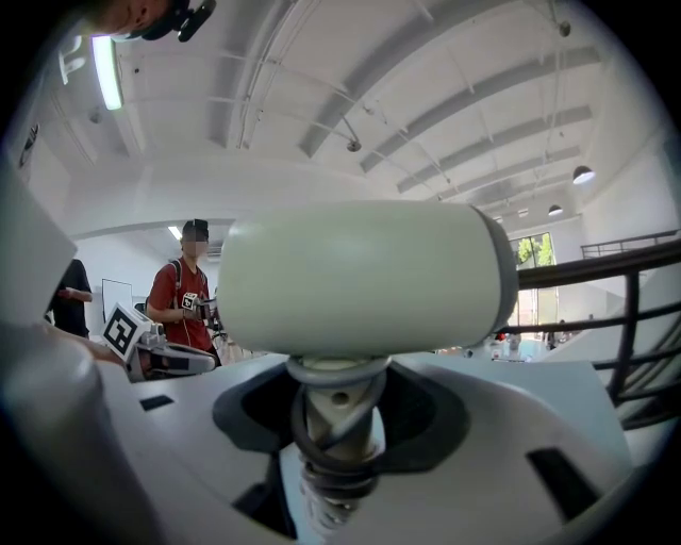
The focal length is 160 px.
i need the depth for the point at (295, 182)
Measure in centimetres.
around 254.2 centimetres

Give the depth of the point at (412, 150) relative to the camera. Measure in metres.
around 2.910 metres

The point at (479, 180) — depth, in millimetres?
around 3405 millimetres

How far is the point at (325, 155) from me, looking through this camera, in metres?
around 2.850 metres

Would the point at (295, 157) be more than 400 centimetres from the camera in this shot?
no

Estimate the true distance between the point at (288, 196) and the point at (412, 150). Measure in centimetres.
around 292.4 centimetres

